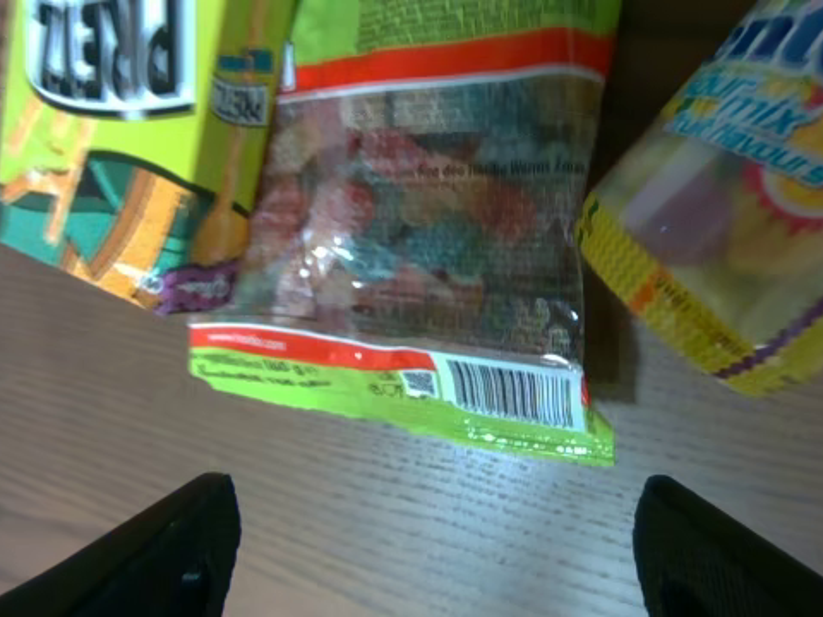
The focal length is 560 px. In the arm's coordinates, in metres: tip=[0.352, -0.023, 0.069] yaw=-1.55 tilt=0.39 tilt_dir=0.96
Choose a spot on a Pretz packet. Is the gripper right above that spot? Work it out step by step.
Pretz packet: at (139, 83)
Where the gripper would land: (511, 364)
Offset right in the picture ≈ -0.087 m
Offset up in the picture ≈ 0.078 m
Picture right, in the arm's axes = (cos(yaw), sin(yaw)) = (cos(-1.55), sin(-1.55)) = (0.021, -1.000)
Picture up, in the arm's axes = (-sin(yaw), cos(yaw)) = (1.000, 0.021)
Move = offset right × picture right + offset up × picture up = -0.087 × (0.021, -1.000) + 0.078 × (1.000, 0.021) = (0.076, 0.089) m
Target = tip + move = (0.352, -0.023) + (0.076, 0.089) = (0.428, 0.066) m
Distance to move = √(0.076² + 0.089²) = 0.117 m
Lined up (within 0.02 m)? 0.117 ≥ 0.02, so no
